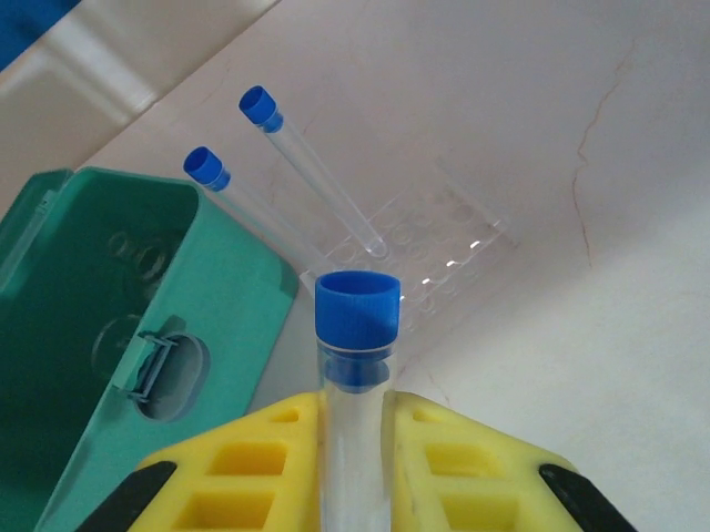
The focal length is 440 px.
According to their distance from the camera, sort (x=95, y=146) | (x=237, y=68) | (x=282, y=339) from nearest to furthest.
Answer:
(x=282, y=339) → (x=237, y=68) → (x=95, y=146)

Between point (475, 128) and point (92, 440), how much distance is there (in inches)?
13.01

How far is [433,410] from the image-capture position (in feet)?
0.274

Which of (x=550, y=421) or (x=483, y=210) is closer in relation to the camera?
(x=550, y=421)

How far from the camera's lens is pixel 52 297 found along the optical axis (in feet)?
1.076

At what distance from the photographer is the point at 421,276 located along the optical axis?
0.314 m

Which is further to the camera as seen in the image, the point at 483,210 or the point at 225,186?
the point at 483,210

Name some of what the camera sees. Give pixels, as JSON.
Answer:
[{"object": "clear well plate", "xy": [450, 237]}]

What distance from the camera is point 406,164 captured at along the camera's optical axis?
0.361 m

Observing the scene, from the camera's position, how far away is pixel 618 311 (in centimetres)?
25.4

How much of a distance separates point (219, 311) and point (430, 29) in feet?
1.081

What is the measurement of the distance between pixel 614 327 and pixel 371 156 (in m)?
0.228

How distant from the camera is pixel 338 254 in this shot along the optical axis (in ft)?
1.156

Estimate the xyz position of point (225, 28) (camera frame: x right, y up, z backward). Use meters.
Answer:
(-0.160, 0.301, -0.546)

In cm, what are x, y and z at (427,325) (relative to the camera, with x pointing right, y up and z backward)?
(5.1, -4.1, -29.9)

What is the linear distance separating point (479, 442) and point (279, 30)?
21.84 inches

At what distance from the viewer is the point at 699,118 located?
279 mm

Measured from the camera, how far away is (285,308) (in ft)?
1.120
